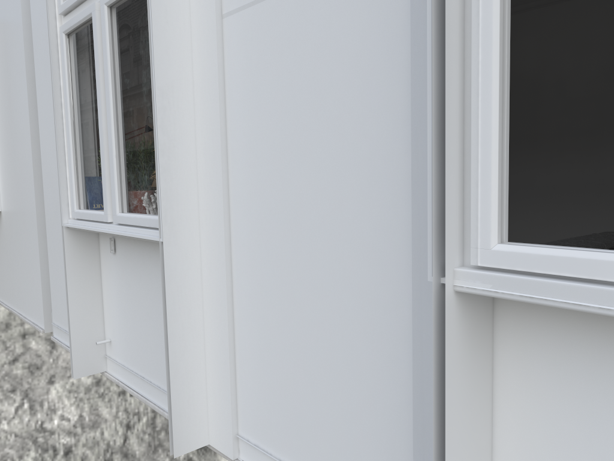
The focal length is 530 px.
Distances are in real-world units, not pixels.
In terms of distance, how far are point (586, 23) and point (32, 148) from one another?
5.17 metres

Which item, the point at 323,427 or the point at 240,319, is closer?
the point at 323,427

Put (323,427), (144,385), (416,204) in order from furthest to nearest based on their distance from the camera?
1. (144,385)
2. (323,427)
3. (416,204)

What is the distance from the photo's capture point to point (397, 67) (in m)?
1.26

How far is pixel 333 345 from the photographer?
4.92ft

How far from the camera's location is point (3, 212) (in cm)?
430

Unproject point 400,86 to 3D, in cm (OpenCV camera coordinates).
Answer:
(22, -33, 125)

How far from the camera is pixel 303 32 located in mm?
1487

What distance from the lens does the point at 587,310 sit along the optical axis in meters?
0.83

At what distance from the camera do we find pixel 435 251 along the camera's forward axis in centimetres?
102

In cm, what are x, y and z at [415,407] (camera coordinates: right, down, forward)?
(26, 42, 126)

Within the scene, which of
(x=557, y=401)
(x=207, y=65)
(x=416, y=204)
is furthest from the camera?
(x=207, y=65)

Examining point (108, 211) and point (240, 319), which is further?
point (108, 211)

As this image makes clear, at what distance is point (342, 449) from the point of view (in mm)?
1508

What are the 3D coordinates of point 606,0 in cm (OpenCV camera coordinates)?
(290, -221, 515)

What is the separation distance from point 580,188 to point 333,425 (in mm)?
4905

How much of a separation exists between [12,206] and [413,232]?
12.4ft

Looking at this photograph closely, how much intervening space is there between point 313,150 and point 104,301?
1.79 meters

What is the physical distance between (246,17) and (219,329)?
106 cm

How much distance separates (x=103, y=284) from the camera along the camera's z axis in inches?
109

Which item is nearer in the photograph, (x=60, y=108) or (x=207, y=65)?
(x=207, y=65)

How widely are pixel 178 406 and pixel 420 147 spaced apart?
1.32 m

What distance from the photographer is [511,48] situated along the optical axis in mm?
5898
